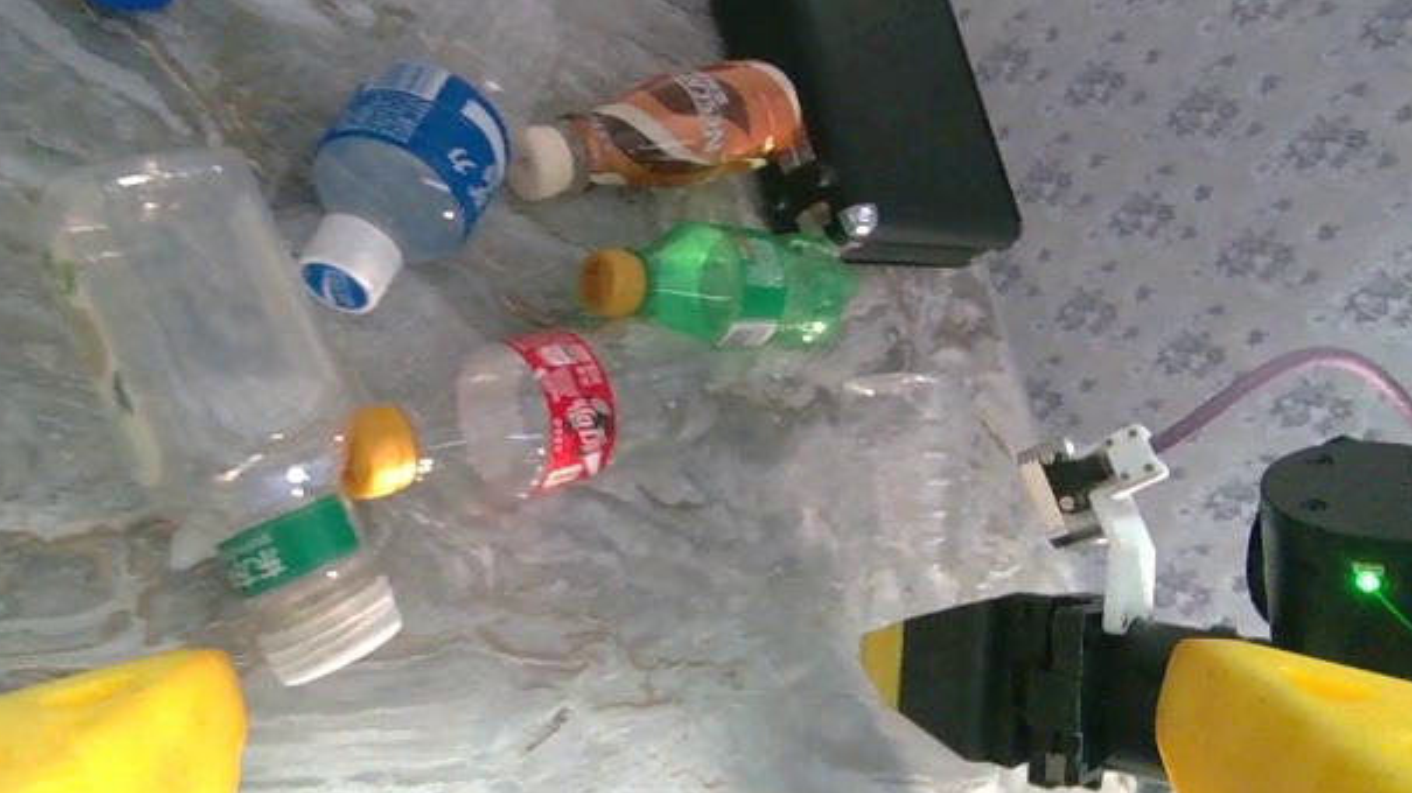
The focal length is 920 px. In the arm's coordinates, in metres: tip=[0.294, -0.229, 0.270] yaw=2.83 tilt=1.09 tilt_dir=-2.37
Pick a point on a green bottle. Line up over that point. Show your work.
Green bottle: pixel (736, 288)
Spot straight below the gripper: (116, 756)
Gap right in the image ≈ 0.193 m
Gap up in the image ≈ 0.202 m
Image right, in the arm's axes = (cos(yaw), sin(yaw)) = (cos(2.83), sin(2.83)) = (-0.952, 0.307)
Image up, in the arm's axes = (-sin(yaw), cos(yaw)) = (-0.307, -0.952)
Move = gap right × image right + gap up × image up = 0.193 × (-0.952, 0.307) + 0.202 × (-0.307, -0.952) = (-0.246, -0.133) m
Target = tip + move = (0.294, -0.229) + (-0.246, -0.133) = (0.048, -0.362) m
Length of the move = √((-0.246)² + (-0.133)²) = 0.280 m
Already lined up (within 0.02 m)? 0.280 ≥ 0.02, so no
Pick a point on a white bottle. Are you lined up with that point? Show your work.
White bottle: pixel (218, 381)
Spot straight below the gripper: (116, 756)
Gap right in the image ≈ -0.008 m (measured in the arm's xy plane; from this camera angle, the point appears right of the landing spot)
Gap up in the image ≈ 0.099 m
Image right, in the arm's axes = (cos(yaw), sin(yaw)) = (cos(2.83), sin(2.83)) = (-0.952, 0.307)
Image up, in the arm's axes = (-sin(yaw), cos(yaw)) = (-0.307, -0.952)
Move = gap right × image right + gap up × image up = -0.008 × (-0.952, 0.307) + 0.099 × (-0.307, -0.952) = (-0.023, -0.097) m
Target = tip + move = (0.294, -0.229) + (-0.023, -0.097) = (0.271, -0.326) m
Length of the move = √((-0.023)² + (-0.097)²) = 0.100 m
Lined up (within 0.02 m)? 0.100 ≥ 0.02, so no
